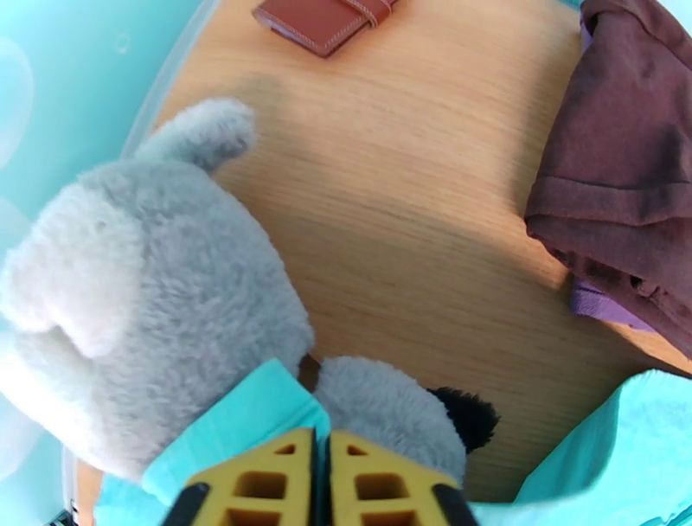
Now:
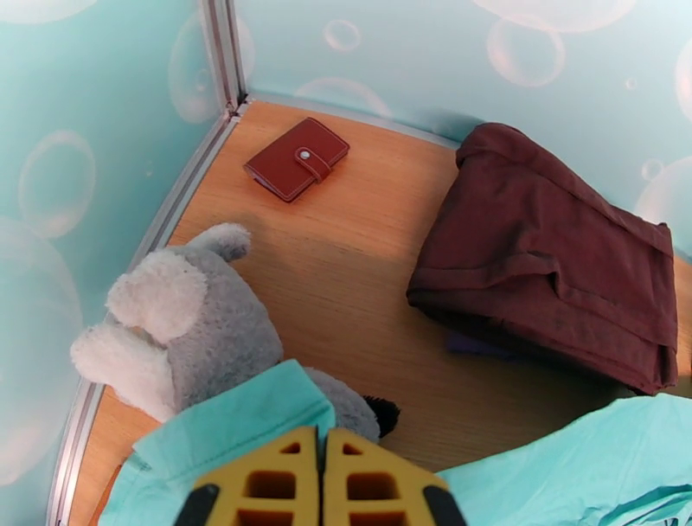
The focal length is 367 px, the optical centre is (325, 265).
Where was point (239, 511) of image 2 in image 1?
on the gripper
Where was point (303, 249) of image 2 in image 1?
[352, 130]
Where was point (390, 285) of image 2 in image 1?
[495, 195]
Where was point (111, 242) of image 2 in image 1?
[76, 153]
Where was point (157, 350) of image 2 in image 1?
[84, 374]
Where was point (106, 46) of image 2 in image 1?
out of view
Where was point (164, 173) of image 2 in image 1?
[148, 44]
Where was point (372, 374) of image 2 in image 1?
[461, 343]
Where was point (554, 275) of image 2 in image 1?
out of view
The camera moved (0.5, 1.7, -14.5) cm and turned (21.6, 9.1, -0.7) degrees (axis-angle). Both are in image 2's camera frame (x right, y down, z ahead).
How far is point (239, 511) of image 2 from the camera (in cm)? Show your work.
Same point in image 1: it moves with the camera, so can't triangulate
Depth ~ 5.3 cm
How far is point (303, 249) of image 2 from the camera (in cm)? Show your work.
Same point in image 1: (352, 130)
Lens distortion: too large to triangulate
Depth ~ 37.2 cm
